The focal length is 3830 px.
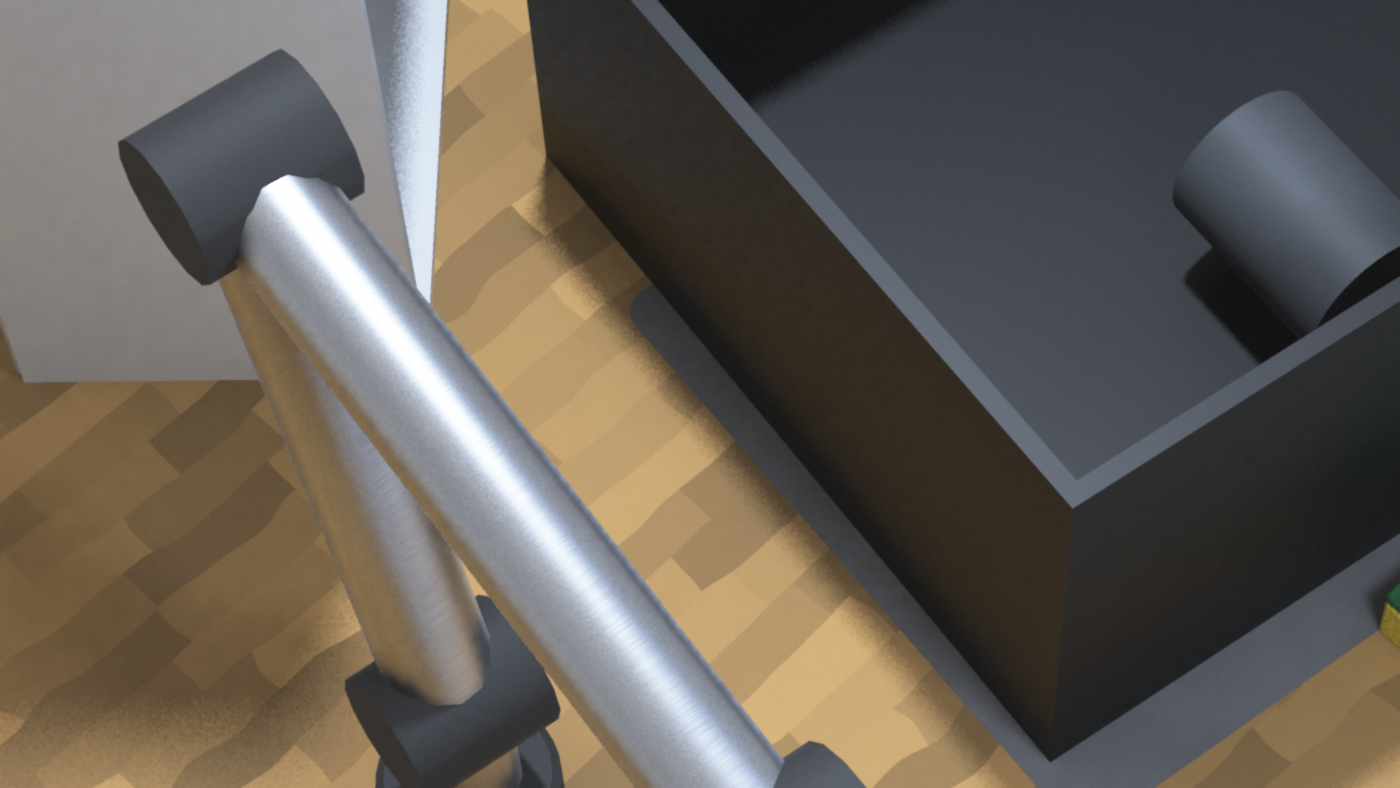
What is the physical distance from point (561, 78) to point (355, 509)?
356 mm

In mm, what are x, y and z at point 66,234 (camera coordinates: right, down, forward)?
(-279, -70, 1685)

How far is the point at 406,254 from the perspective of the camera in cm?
169.5

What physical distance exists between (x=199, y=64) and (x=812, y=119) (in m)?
0.375

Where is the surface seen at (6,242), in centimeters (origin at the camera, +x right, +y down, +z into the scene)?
(-30.6, -6.7, 169.1)

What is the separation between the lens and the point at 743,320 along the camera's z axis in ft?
5.623

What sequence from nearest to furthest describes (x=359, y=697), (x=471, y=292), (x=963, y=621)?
(x=359, y=697) < (x=963, y=621) < (x=471, y=292)

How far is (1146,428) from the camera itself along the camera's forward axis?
1749 millimetres

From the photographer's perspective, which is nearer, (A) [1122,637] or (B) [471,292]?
(A) [1122,637]

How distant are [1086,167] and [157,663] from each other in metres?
0.498

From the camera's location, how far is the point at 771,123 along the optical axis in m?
1.848

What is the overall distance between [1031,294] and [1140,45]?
0.510ft

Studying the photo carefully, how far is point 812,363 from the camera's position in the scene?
5.450 feet

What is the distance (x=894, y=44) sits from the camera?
1.870 metres

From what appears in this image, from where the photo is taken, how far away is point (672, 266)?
5.787ft

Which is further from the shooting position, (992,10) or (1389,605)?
(992,10)

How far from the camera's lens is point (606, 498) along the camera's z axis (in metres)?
1.745
